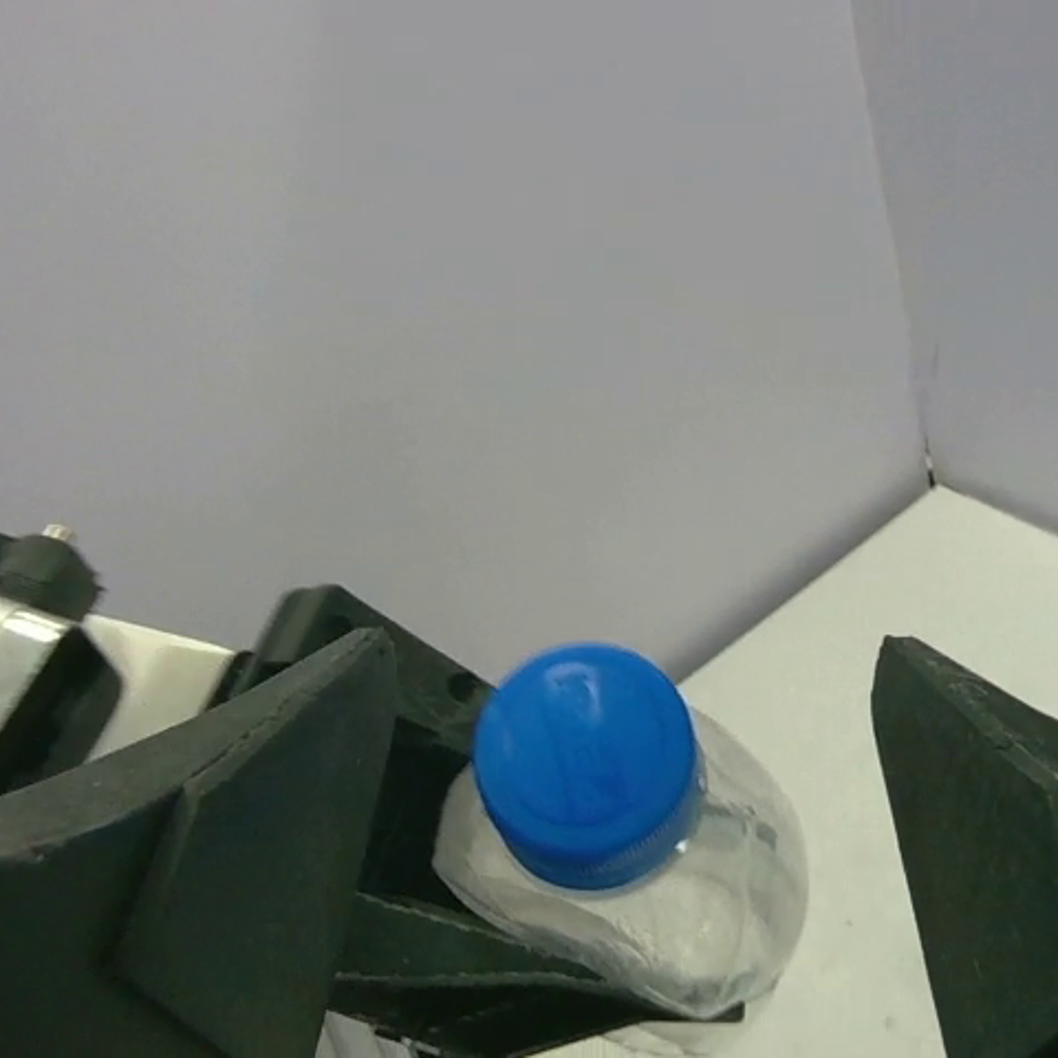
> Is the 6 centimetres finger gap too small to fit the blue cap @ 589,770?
nope
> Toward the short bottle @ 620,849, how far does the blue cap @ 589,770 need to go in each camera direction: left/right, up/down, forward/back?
right: 0.4 centimetres, then down: 1.0 centimetres, then back: 0.1 centimetres
